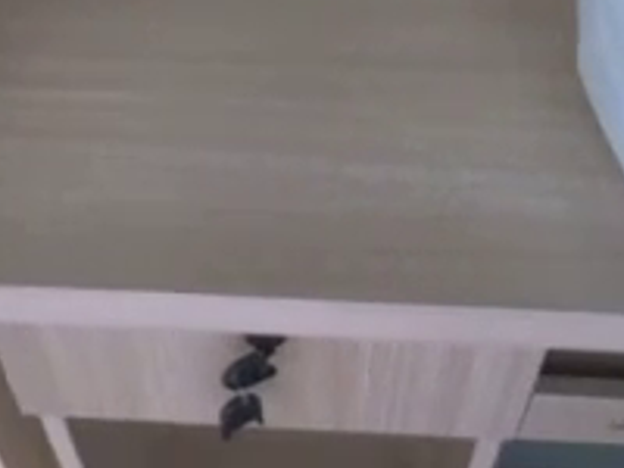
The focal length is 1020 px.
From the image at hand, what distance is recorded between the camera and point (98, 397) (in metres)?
0.565

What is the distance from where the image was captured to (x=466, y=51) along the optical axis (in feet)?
1.931

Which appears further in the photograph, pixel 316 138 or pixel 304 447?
pixel 304 447

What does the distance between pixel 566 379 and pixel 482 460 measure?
0.373 ft

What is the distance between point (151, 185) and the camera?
1.686 ft

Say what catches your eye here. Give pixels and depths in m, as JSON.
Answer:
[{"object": "counter", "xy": [213, 138], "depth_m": 0.537}]

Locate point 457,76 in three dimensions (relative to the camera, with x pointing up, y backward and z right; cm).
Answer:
(8.2, -57.4, 7.5)

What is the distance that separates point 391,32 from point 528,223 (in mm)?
151

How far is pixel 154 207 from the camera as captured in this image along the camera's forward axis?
0.505 meters

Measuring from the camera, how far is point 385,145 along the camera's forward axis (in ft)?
1.764

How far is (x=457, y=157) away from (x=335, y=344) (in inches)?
4.41

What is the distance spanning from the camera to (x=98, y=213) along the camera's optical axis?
0.502 metres

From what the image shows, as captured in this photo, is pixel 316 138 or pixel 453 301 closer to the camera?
pixel 453 301

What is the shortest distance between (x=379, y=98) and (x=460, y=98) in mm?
43

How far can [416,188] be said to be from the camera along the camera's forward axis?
518 mm

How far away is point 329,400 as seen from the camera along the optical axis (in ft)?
1.840

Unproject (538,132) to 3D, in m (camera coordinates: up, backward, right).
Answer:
(0.050, -0.548, 0.113)

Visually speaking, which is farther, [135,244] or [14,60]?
[14,60]
